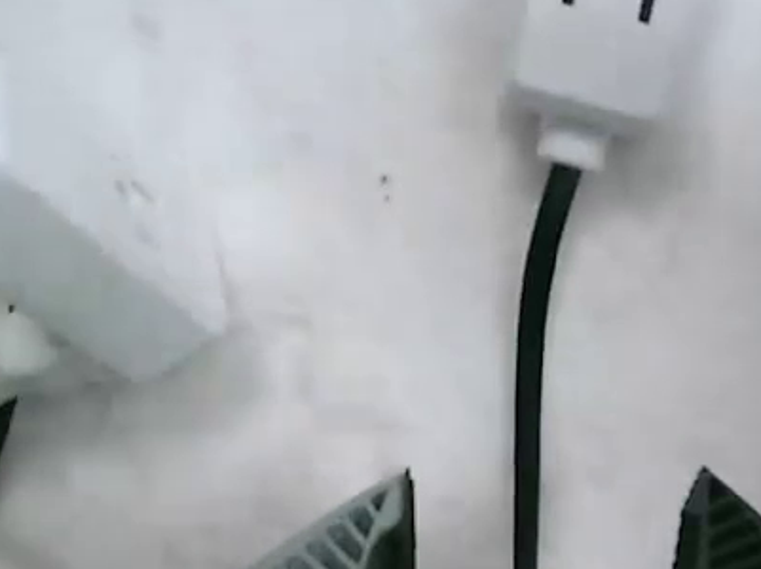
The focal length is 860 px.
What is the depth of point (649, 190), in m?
0.15
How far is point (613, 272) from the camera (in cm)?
15.8
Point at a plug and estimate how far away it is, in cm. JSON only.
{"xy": [593, 57], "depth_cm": 14.0}
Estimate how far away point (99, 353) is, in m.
0.14
